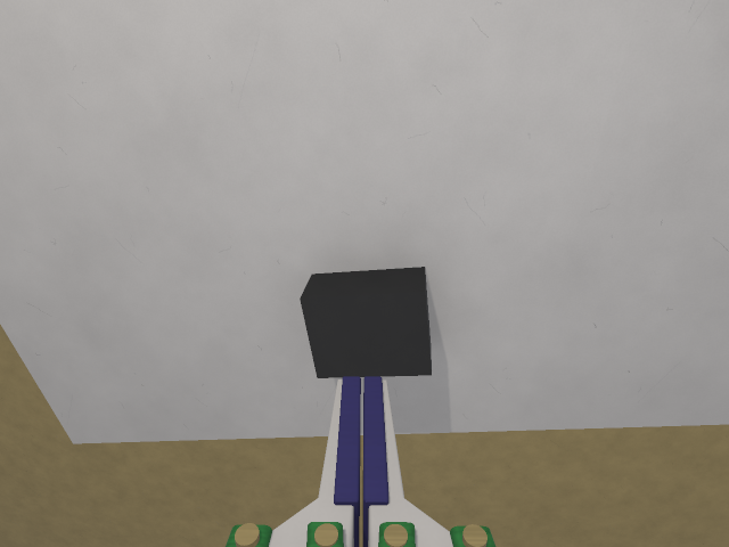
In the wrist camera image, the vertical offset of point (272, 192) from the gripper's pointing line is 3.3 centimeters up.
In the wrist camera image, the vertical offset of point (22, 163) from the gripper's pointing line is 4.6 centimeters up.
In the wrist camera image, the vertical offset of point (202, 19) from the gripper's pointing line is 11.8 centimeters up.
In the photo, point (272, 192) is found to the left of the gripper.
Lining my fingers up with the block at (368, 323) takes a sideways move of 0.3 centimeters to the right.
The arm's lateral step to align the jaws with point (202, 19) is 7.8 centimeters to the left.
I need to move sideways to line up with point (22, 163), and the move is 20.1 centimeters to the left.
The fingertips would draw even with point (272, 192) after a forward move of 14.1 centimeters.
